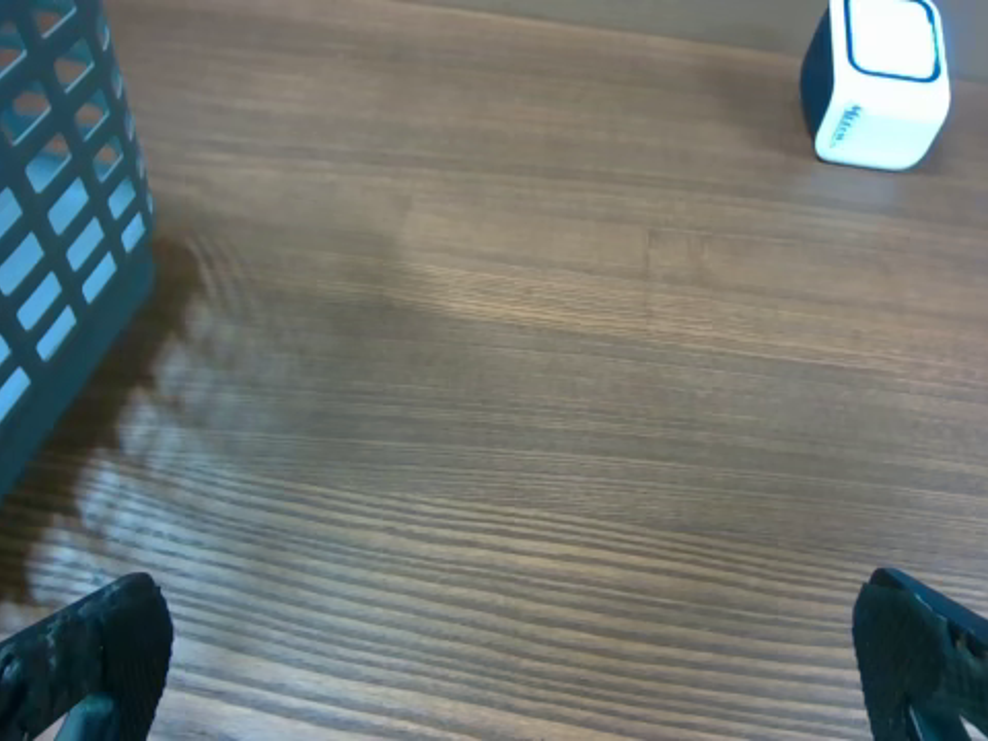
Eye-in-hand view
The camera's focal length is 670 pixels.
the grey basket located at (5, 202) left-right offset from the fingertips = left by 194 mm
Wrist-cam up/down from the gripper's centerline toward the grey basket = up
